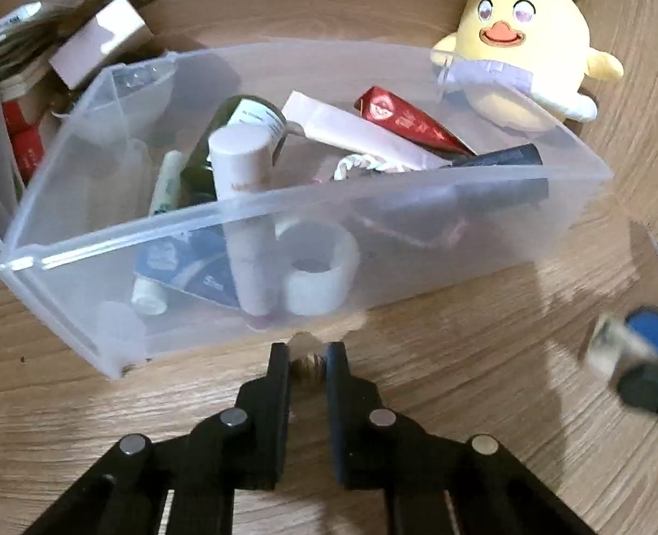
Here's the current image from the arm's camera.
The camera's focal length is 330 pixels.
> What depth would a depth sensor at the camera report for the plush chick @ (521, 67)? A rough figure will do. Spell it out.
Twenty-two centimetres.
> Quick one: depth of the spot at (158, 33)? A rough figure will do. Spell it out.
Twenty-one centimetres.
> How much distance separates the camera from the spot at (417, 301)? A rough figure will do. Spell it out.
Fifteen centimetres.
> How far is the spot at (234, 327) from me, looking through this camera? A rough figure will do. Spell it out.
Twelve centimetres.
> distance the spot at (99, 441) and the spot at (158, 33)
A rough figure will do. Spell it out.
Thirty-one centimetres.
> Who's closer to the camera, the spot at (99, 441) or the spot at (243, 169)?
The spot at (243, 169).
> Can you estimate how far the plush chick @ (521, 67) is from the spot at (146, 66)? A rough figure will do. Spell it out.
Twenty-nine centimetres.
